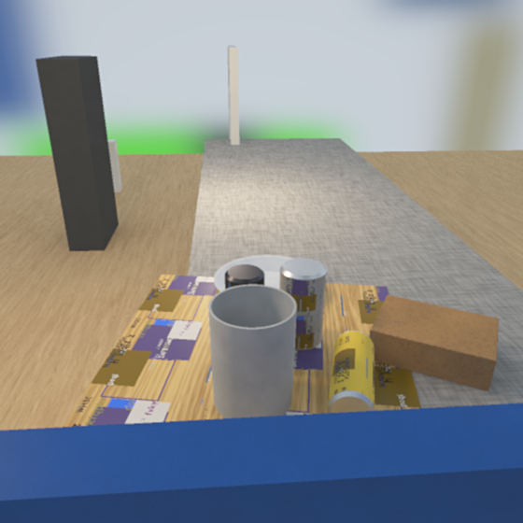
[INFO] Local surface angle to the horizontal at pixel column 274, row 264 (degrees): 24
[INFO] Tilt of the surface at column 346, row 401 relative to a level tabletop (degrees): 89
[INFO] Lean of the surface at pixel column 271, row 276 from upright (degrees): 90
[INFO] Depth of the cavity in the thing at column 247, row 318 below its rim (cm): 13.1
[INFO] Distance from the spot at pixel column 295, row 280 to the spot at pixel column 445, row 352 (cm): 21.5
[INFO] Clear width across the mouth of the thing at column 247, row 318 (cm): 9.5
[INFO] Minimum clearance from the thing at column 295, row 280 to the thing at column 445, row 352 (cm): 7.0
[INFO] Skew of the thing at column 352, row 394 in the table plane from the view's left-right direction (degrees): 79
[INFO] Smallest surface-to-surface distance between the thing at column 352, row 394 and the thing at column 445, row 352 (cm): 0.7
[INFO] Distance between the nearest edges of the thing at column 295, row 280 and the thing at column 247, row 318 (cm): 6.4
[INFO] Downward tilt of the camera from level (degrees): 25
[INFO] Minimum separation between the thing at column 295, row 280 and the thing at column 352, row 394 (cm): 3.5
